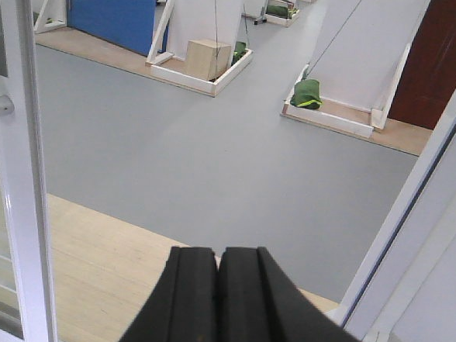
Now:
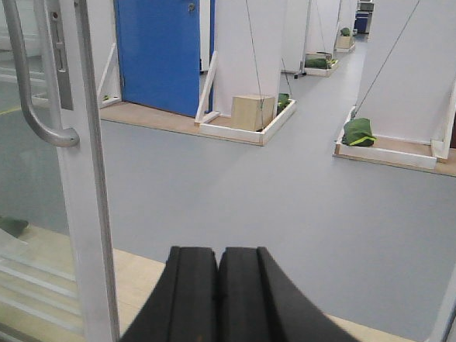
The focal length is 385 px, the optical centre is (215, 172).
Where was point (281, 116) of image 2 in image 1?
[236, 67]
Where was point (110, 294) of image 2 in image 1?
[43, 258]
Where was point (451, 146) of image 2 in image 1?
[388, 117]
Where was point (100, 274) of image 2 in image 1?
[33, 240]
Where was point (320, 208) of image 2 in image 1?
[261, 168]
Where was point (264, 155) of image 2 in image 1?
[214, 107]
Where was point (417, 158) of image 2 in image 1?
[356, 126]
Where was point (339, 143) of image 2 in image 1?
[287, 102]
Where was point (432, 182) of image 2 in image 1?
[365, 150]
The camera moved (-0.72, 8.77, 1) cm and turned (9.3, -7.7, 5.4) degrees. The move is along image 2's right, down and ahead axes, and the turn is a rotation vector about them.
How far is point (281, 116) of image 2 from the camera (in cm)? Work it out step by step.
Match in image 1: (236, 67)
Lens distortion: small
With the camera's turn undone = (236, 67) rotated by (-9.3, 7.7, -5.4) degrees = (280, 127)
Shift in y = 127 - 116 = 11 px
Pixels from centre = 127 - 172 = -45 px
Depth = (focal length * move down - pixels from centre * move ahead) / shift = (385 * 8.77 - (-45) * 1) / 11 = (3376.45 - (-45)) / 11 = 3421.45 / 11 = 311.0 cm
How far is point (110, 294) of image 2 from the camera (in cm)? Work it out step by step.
Match in image 1: (43, 258)
Lens distortion: small
With the camera's turn undone = (43, 258) rotated by (-9.3, 7.7, -5.4) degrees = (106, 334)
Shift in y = 334 - 294 = 40 px
Pixels from centre = 334 - 172 = 162 px
Depth = (focal length * move down - pixels from centre * move ahead) / shift = (385 * 8.77 - 162 * 1) / 40 = (3376.45 - 162) / 40 = 3214.45 / 40 = 80.4 cm
